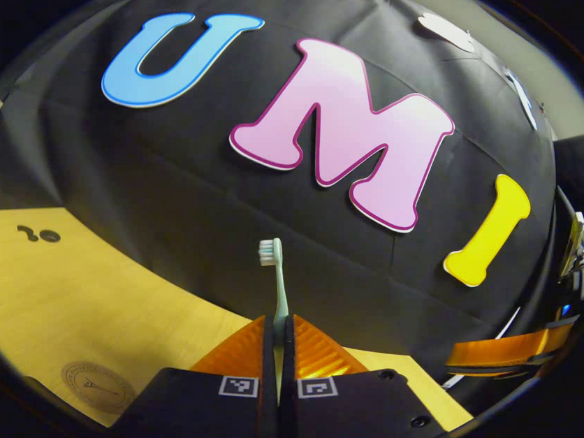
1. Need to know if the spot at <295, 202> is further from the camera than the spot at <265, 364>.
Yes.
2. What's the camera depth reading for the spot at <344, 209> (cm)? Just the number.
36.7
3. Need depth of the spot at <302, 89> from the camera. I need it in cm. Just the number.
31.3
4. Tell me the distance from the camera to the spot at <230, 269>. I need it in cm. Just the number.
39.5
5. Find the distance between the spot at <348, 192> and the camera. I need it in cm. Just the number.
35.8
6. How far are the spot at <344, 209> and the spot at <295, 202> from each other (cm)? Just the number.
8.4
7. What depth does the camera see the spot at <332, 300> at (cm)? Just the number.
40.5
